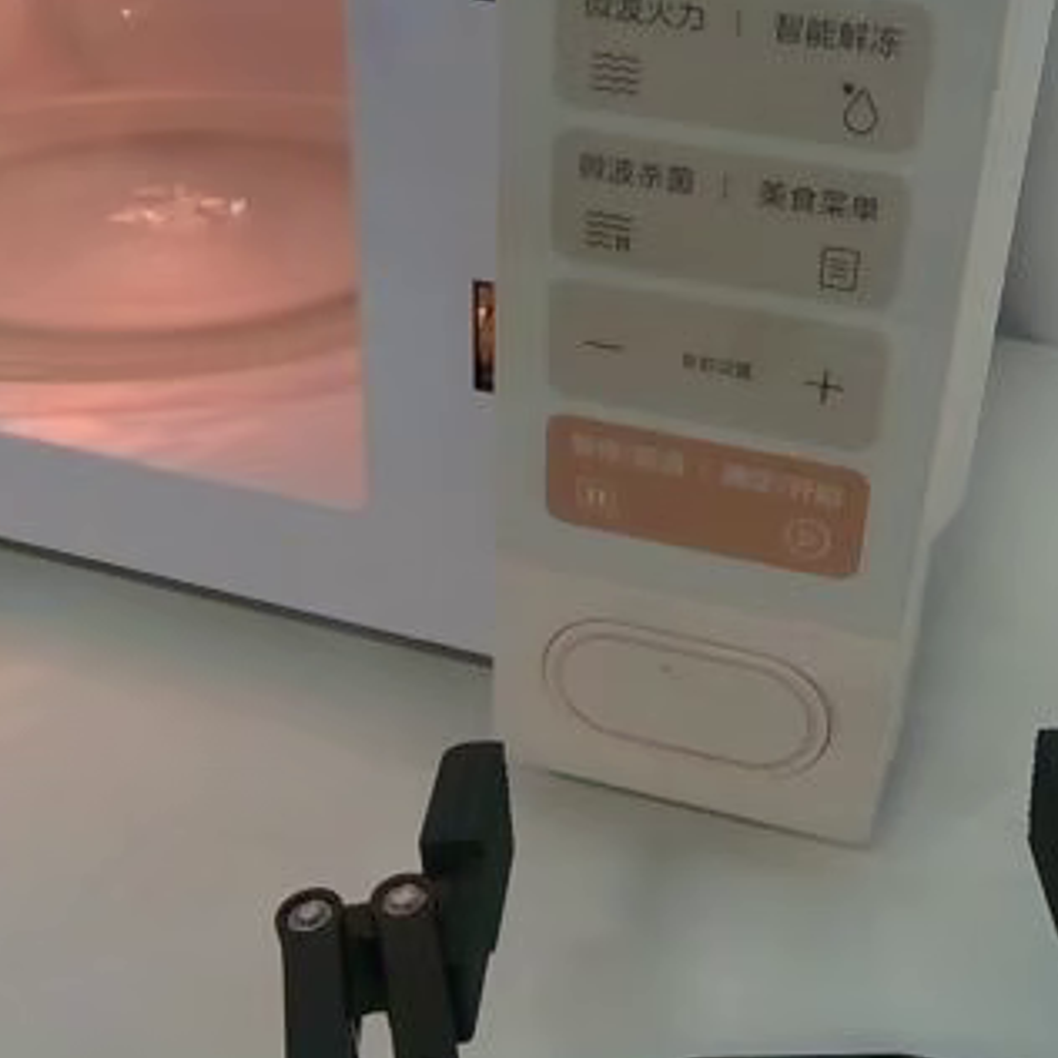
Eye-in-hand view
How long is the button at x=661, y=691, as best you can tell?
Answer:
About 5.5 centimeters
